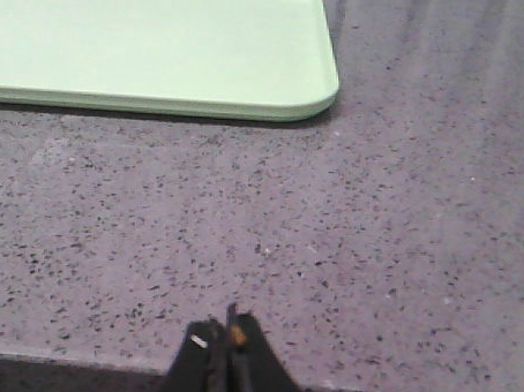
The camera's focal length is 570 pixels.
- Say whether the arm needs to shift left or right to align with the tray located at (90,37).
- Left, as far as I can tell.
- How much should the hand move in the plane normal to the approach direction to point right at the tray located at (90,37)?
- It's 0.091 m to the left and 0.043 m up.
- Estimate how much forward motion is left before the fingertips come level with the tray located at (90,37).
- Still 0.315 m.
